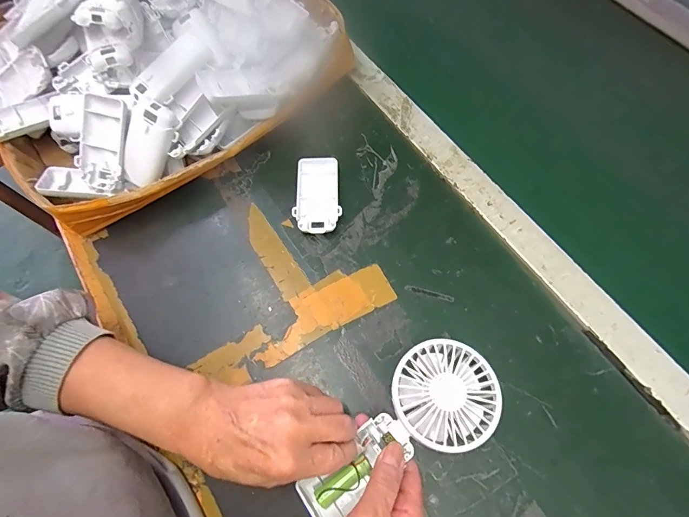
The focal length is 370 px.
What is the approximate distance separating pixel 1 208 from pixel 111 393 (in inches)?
58.94

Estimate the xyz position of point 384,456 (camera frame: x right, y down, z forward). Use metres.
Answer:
(0.031, 0.155, 0.292)

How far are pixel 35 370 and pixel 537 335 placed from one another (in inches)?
16.80

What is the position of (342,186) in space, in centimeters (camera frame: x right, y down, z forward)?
(-0.2, -8.3, 43.2)

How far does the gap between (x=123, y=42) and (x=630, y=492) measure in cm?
64.9

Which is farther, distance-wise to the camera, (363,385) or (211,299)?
(211,299)

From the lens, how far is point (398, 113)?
472 mm

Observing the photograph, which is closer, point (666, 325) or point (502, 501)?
point (502, 501)

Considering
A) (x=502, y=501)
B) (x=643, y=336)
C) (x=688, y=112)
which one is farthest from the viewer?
(x=688, y=112)

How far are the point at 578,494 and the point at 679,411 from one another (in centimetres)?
11.9

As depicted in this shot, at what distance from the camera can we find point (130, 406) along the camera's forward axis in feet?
0.875

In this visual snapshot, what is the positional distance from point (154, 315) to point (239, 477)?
20.1 cm

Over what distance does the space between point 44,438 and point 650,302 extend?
58.7cm

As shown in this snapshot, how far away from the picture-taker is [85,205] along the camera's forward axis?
1.239ft

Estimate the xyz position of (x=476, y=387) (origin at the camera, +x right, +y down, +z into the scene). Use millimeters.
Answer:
(110, 108, 312)

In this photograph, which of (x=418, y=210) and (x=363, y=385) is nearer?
(x=363, y=385)

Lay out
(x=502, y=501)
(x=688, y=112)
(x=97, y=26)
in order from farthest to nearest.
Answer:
1. (x=688, y=112)
2. (x=97, y=26)
3. (x=502, y=501)

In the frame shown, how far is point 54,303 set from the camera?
28.9cm

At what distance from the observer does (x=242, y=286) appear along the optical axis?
397mm

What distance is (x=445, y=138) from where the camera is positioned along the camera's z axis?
17.76 inches

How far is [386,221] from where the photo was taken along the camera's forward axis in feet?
1.385

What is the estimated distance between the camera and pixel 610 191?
1.939ft

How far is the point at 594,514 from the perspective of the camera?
31.3 centimetres
